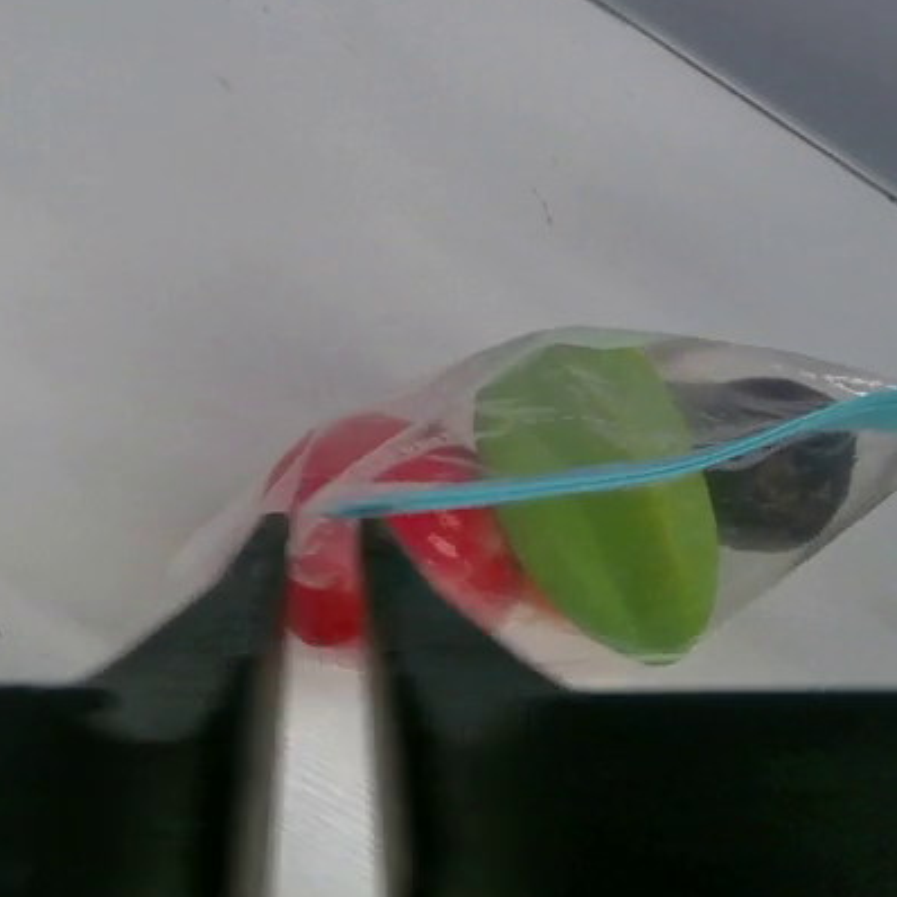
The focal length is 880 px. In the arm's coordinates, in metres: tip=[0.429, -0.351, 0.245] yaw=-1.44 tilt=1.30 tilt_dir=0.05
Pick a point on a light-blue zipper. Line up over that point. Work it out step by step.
Light-blue zipper: pixel (891, 409)
Spot straight below the gripper: (184, 699)
Gap right in the image ≈ 0.143 m
Gap up in the image ≈ 0.048 m
Image right, in the arm's axes = (cos(yaw), sin(yaw)) = (cos(-1.44), sin(-1.44)) = (0.130, -0.991)
Image up, in the arm's axes = (-sin(yaw), cos(yaw)) = (0.991, 0.130)
Move = gap right · image right + gap up · image up = 0.143 · (0.130, -0.991) + 0.048 · (0.991, 0.130) = (0.066, -0.135) m
New position = tip + move = (0.429, -0.351) + (0.066, -0.135) = (0.495, -0.486) m
Distance to move = √(0.066² + (-0.135)²) = 0.150 m
Lined up before the move (within 0.02 m)? 0.150 ≥ 0.02, so no
